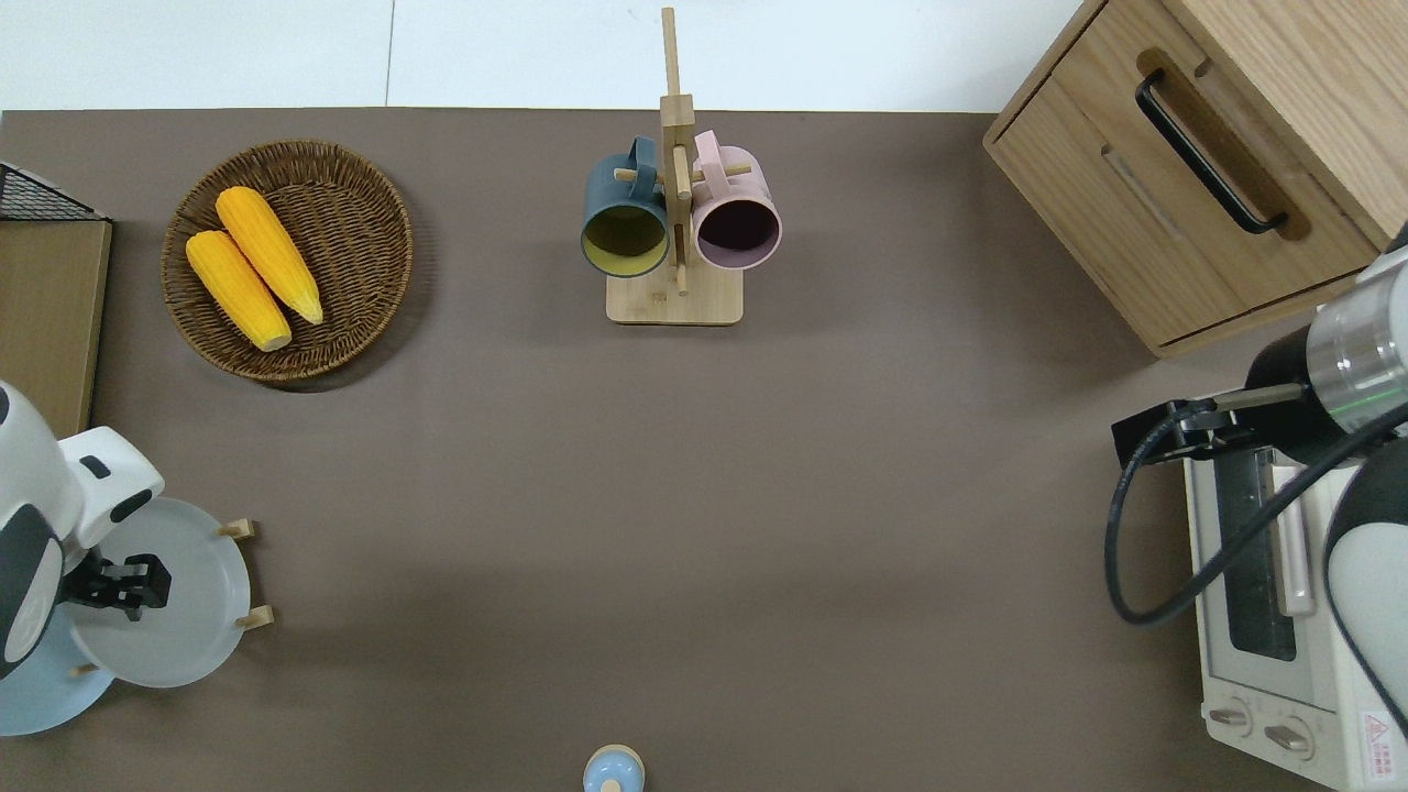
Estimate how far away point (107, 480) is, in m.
0.543
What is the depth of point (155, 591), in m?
0.625
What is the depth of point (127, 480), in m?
0.551
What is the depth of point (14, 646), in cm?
42.1
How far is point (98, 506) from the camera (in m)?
0.529
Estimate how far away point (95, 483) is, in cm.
53.7
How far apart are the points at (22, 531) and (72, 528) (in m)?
0.093
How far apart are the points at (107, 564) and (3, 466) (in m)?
0.232
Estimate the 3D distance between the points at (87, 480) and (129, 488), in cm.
2.5
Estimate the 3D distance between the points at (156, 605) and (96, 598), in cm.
4.3
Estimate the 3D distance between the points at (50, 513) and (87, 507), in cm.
5.2
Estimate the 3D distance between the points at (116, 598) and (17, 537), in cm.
24.5
